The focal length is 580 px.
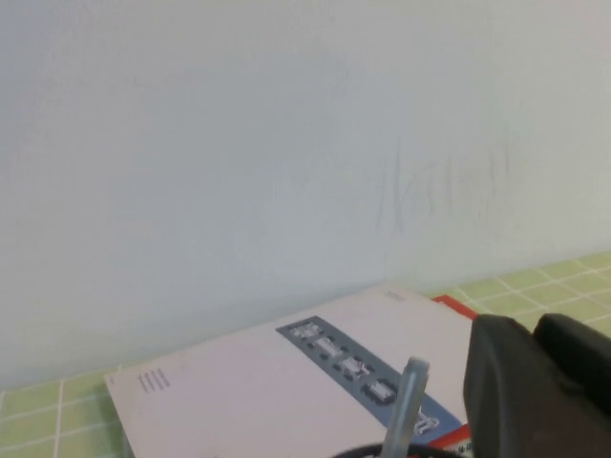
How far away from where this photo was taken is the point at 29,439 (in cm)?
44.2

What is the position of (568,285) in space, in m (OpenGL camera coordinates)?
(0.267, -0.049, -0.580)

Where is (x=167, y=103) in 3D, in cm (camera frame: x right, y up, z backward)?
(-10.8, 11.0, -47.6)

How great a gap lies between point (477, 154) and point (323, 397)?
299 mm

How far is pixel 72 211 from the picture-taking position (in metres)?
0.48

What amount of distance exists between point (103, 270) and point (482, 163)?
37.6 cm

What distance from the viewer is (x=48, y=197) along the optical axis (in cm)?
47.5

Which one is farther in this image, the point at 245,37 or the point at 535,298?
the point at 535,298

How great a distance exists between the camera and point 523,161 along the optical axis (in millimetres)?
593

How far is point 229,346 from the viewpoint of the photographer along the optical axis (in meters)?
0.51

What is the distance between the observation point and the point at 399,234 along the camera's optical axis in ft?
1.91

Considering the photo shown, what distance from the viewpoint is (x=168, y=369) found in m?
0.48

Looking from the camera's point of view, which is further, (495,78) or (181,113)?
(495,78)

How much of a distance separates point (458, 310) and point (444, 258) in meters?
0.10

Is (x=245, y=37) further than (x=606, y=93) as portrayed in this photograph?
No

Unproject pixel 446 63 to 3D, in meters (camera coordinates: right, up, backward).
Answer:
(0.134, 0.159, -0.534)

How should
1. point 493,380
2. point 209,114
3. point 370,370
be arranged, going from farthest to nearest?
point 209,114 > point 370,370 > point 493,380

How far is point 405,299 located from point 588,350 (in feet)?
1.50

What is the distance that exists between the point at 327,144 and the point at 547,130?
234mm

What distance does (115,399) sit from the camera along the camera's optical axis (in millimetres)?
452

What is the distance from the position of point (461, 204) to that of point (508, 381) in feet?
1.71

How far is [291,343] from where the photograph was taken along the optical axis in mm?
497

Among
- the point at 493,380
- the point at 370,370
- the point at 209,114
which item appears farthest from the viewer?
the point at 209,114
